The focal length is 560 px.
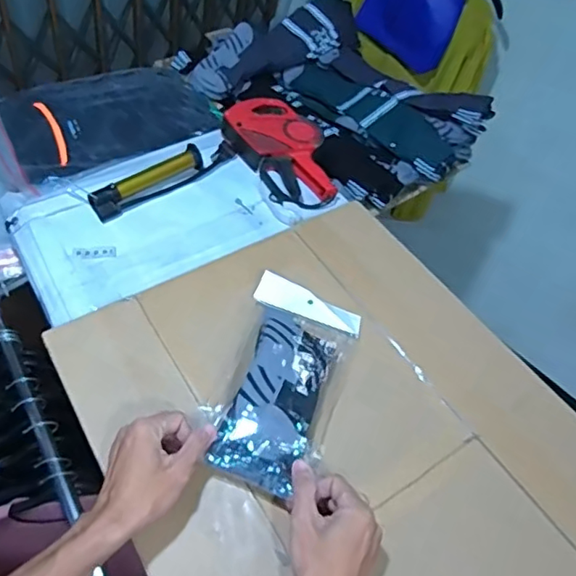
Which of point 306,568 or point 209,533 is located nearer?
point 306,568

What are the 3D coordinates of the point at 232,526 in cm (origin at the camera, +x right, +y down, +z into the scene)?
(-6.2, 23.9, 58.6)

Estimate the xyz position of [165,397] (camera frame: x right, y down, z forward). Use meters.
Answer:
(-0.145, 0.123, 0.636)

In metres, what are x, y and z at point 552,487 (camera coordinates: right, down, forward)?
(0.294, 0.225, 0.721)

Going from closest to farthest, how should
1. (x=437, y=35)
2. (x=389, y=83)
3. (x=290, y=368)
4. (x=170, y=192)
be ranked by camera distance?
1. (x=290, y=368)
2. (x=170, y=192)
3. (x=389, y=83)
4. (x=437, y=35)

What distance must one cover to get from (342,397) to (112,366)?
0.896 ft

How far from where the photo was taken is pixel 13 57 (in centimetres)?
173.1

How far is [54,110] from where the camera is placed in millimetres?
919

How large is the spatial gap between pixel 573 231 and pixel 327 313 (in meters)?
1.24

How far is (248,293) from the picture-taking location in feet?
2.42

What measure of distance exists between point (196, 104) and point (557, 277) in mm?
1245

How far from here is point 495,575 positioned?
604 mm

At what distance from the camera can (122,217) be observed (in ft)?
2.62

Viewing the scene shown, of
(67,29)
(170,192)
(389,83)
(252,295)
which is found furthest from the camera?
(67,29)

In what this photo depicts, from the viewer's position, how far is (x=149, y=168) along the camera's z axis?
83.1 centimetres

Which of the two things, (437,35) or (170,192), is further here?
(437,35)

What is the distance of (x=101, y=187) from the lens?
795 millimetres

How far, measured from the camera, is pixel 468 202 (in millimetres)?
1839

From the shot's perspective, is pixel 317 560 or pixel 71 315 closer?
pixel 317 560

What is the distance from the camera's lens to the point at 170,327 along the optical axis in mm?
696

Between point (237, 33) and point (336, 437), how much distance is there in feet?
2.74

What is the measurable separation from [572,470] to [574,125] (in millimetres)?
1157

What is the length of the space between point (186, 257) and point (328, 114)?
0.53 metres
